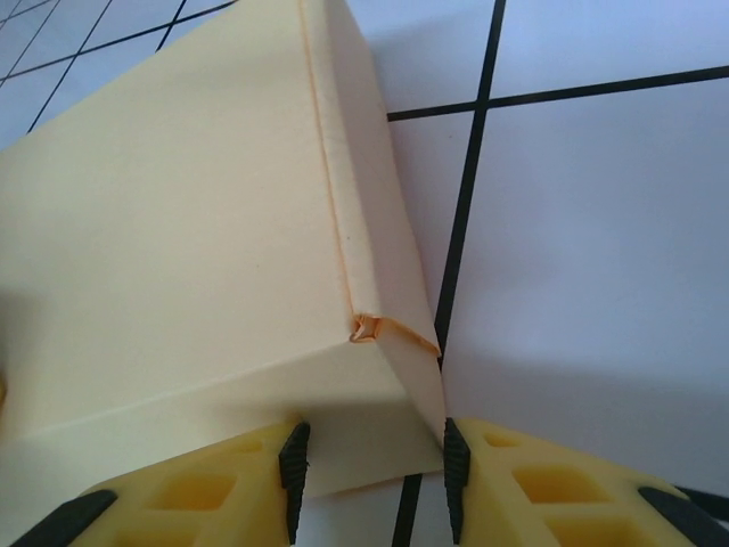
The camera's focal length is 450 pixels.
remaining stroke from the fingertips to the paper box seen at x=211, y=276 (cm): 1.6
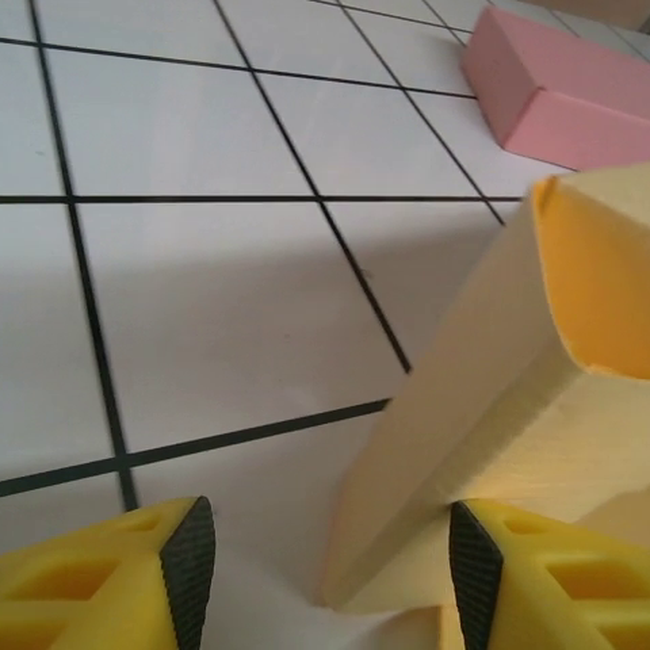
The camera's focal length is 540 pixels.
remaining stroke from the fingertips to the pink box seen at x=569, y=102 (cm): 26.1
